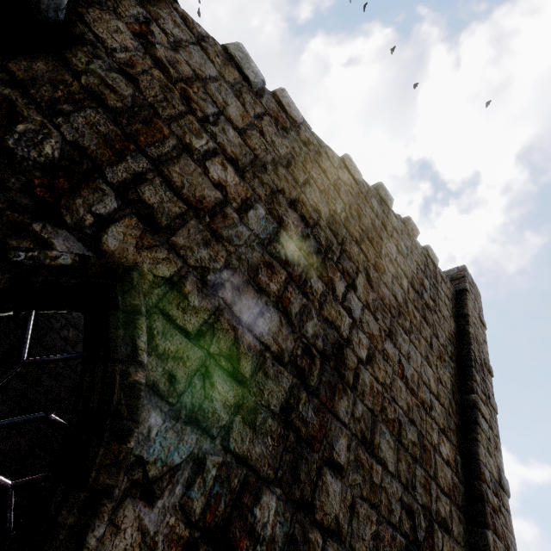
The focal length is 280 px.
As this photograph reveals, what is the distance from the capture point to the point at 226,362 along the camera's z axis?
2439mm

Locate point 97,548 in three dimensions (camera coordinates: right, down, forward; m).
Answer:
(-0.99, 1.52, 1.53)

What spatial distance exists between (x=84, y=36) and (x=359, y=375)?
4638 mm

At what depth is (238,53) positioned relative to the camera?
3.98 m

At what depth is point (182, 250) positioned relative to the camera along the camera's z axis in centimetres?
246

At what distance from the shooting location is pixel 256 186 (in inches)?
135

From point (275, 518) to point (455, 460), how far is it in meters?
4.39

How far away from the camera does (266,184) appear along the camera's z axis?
3.60m

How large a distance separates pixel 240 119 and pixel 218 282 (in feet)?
7.73

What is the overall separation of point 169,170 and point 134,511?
8.60ft

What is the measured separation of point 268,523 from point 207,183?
122 inches

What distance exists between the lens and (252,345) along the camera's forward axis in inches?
106

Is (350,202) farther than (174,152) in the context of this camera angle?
Yes

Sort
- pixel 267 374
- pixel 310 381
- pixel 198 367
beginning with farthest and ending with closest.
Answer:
1. pixel 310 381
2. pixel 267 374
3. pixel 198 367

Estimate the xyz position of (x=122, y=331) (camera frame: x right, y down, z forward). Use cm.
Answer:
(-111, 41, 201)

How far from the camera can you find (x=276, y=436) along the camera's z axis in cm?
253

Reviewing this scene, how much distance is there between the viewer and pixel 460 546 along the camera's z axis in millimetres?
4066

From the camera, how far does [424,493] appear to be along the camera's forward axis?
3.89 meters

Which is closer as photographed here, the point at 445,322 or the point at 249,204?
the point at 249,204

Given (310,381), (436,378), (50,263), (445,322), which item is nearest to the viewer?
(50,263)

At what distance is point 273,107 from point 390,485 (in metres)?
5.50

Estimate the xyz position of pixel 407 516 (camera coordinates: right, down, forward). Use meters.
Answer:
(1.66, 3.02, 3.46)

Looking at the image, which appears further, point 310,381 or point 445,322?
point 445,322
